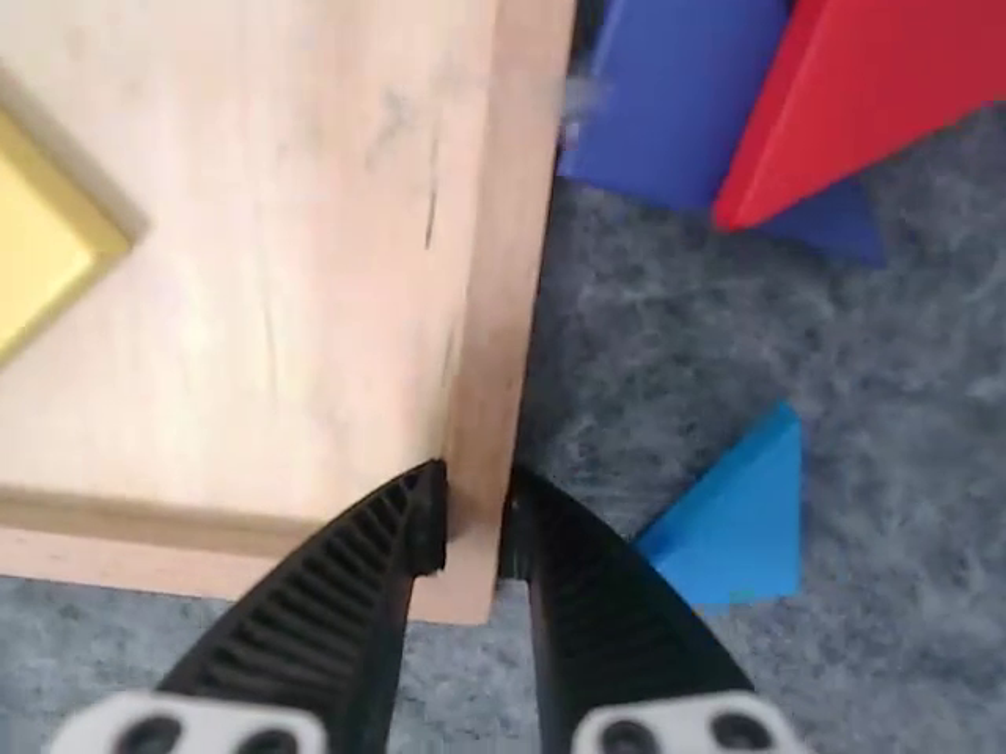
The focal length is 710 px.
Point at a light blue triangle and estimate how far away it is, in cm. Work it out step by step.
Location: (730, 511)
Edges: (706, 471), (799, 569)
Apparent size = sqrt((799 - 706)**2 + (569 - 471)**2) = 135 px
Real size ~ 2.3 cm
Distance from the camera = focal length * real size / apparent size = 710 * 2.3 / 135 = 12.1 cm
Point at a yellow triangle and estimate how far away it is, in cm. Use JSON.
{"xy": [40, 236], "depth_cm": 11.2}
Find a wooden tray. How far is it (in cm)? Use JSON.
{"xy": [508, 236], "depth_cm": 10.8}
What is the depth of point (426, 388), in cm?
12.7
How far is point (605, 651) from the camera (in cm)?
8.7
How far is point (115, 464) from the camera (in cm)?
13.5
